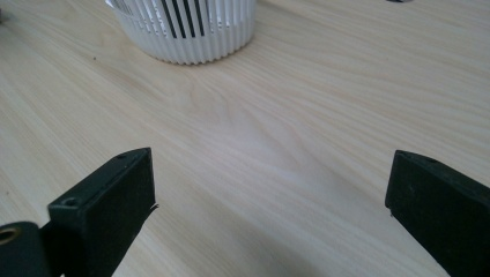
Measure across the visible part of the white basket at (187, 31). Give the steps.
True size ≈ 11.8 cm
Edge pixels: (126, 32), (252, 32)
Size in pixels = 252 - 126 = 126 px
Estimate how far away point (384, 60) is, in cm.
23.6
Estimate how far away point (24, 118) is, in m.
0.21
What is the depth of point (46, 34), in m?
0.28
